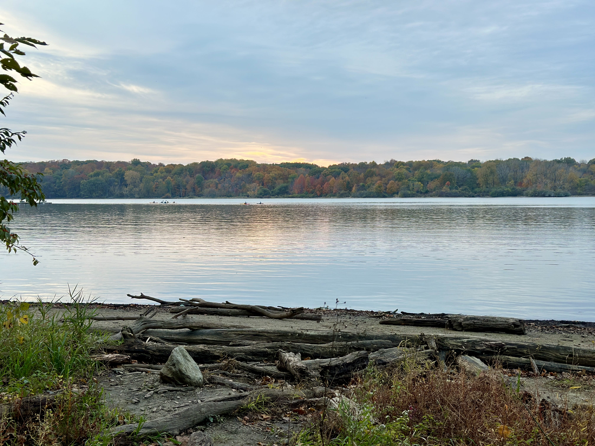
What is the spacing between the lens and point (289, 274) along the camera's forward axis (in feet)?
69.2

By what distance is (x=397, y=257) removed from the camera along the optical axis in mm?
26469

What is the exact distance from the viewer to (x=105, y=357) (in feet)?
22.0

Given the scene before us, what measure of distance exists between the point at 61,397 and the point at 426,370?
432 centimetres

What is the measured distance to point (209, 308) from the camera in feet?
36.9

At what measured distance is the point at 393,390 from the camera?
531cm

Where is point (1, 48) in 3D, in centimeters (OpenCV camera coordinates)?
(-150, -88, 234)

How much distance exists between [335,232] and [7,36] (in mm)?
40105

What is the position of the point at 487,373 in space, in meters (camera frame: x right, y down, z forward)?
(2.36, 1.88, 5.77)

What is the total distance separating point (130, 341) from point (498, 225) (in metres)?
46.6

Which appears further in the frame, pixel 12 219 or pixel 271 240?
pixel 271 240

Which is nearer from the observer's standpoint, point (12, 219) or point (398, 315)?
point (12, 219)

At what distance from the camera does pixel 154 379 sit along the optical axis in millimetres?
6363

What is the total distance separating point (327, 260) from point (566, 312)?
13.0 metres

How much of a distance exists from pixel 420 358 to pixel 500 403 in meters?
1.77

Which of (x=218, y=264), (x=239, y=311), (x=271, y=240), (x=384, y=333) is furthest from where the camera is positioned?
(x=271, y=240)

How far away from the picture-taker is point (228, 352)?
7.39 m

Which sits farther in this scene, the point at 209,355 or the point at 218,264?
the point at 218,264

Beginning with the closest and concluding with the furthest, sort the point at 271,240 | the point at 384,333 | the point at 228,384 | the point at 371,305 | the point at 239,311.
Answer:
the point at 228,384 < the point at 384,333 < the point at 239,311 < the point at 371,305 < the point at 271,240

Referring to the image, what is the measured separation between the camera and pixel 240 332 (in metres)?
8.04

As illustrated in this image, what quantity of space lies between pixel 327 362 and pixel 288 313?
352 cm

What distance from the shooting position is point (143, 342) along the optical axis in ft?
24.1

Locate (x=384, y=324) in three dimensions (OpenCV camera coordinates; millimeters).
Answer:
(2026, 2385, 10852)
